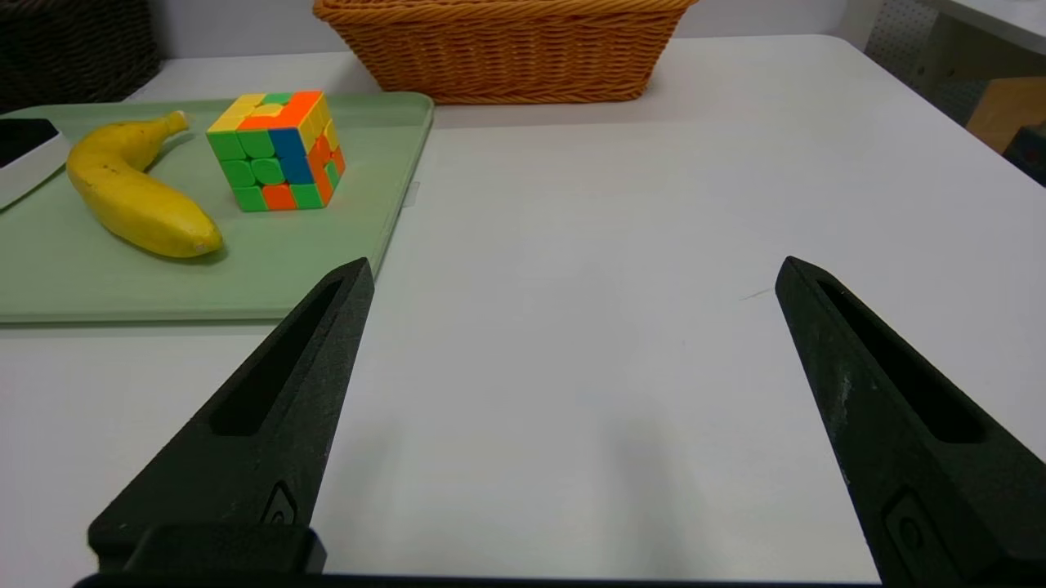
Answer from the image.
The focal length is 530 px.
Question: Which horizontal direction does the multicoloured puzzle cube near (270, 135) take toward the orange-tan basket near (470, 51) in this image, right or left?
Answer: Right

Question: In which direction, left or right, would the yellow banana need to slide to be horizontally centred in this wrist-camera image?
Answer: Right

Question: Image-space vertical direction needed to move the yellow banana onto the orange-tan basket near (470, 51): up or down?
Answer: Up

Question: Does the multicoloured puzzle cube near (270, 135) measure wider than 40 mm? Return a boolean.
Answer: True

